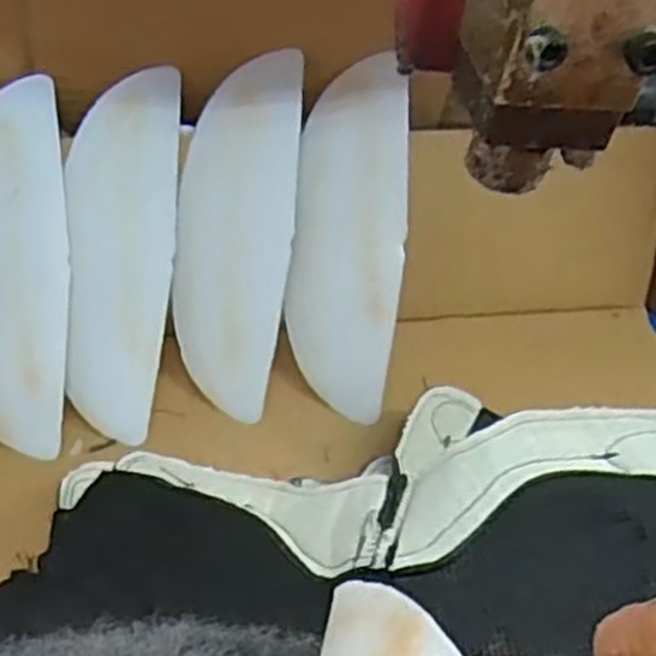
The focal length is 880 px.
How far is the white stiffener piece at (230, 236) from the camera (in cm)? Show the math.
Opposite edges: (261, 55), (237, 421)
Actual size ≈ 22.0 cm
Size in pixels = √((261 - 237)² + (421 - 55)²) = 367 px
Distance from the camera = focal length · actual size / size in pixels = 880 · 22.0 / 367 = 52.8 cm
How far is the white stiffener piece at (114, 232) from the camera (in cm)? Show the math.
Opposite edges: (137, 71), (121, 443)
Actual size ≈ 22.0 cm
Size in pixels = √((137 - 121)² + (443 - 71)²) = 372 px
Distance from the camera = focal length · actual size / size in pixels = 880 · 22.0 / 372 = 52.0 cm
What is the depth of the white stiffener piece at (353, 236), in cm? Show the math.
Opposite edges: (381, 52), (343, 416)
Actual size ≈ 22.3 cm
Size in pixels = √((381 - 343)² + (416 - 52)²) = 366 px
Distance from the camera = focal length · actual size / size in pixels = 880 · 22.3 / 366 = 53.6 cm
